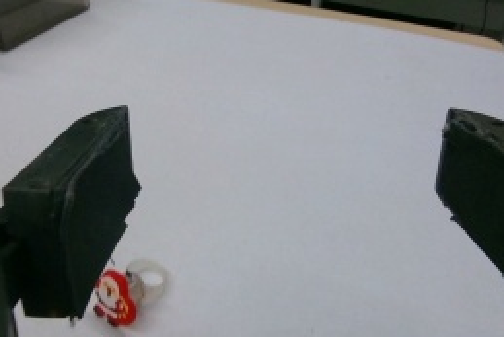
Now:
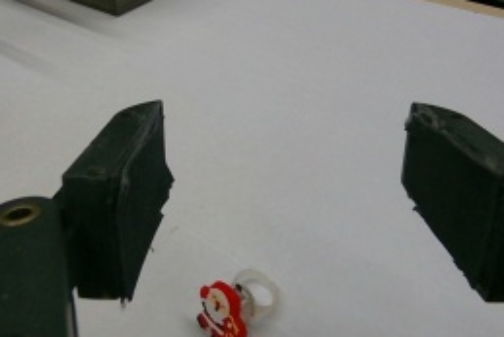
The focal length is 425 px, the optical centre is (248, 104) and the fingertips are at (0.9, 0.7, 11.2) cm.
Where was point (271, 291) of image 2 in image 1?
[163, 276]
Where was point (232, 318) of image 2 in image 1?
[122, 299]
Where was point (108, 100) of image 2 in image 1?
[0, 134]
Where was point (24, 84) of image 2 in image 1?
out of view
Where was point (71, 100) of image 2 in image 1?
out of view
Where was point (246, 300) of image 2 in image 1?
[135, 283]
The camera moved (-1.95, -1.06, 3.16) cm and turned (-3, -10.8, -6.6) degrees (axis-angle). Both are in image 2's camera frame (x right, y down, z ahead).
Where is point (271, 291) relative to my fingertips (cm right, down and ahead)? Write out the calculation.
Match in image 1: (163, 276)
Lens distortion: small
Without the rotation = (163, 276) rotated by (3, 10.8, 6.6) degrees = (228, 241)
Parallax in y = 241 - 291 = -50 px
Pixels from centre = 241 - 104 = 137 px
Depth = (focal length × move down - pixels from centre × move ahead) / parallax = (425 × (-1.06) - 137 × 3.16) / (-50) = (-450.5 - 432.92) / (-50) = -883.42 / (-50) = 17.7 cm
Right of the camera = (x - centre x) × depth / focal length = (271 - 248) × 17.7 / 425 = 1.0 cm
Down from the camera = (y - centre y) × depth / focal length = (291 - 104) × 17.7 / 425 = 7.8 cm
From the fingertips = (right, down, depth) - fingertips = (1.0, 7.8, 17.7) - (0.9, 0.7, 11.2) = (0.1, 7.1, 6.5) cm
Between the fingers? no
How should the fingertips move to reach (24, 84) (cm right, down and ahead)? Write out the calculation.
Match in image 1: out of view, so can't triangulate
Depth ≈ 30.3 cm
Right of the camera = (x - centre x) × depth / focal length = (24 - 248) × 30.3 / 425 = -16.0 cm
Down from the camera = (y - centre y) × depth / focal length = (84 - 104) × 30.3 / 425 = -1.4 cm
From the fingertips = (right, down, depth) - fingertips = (-16.0, -1.4, 30.3) - (0.9, 0.7, 11.2) = (-16.9, -2.1, 19.1) cm
Between the fingers? no
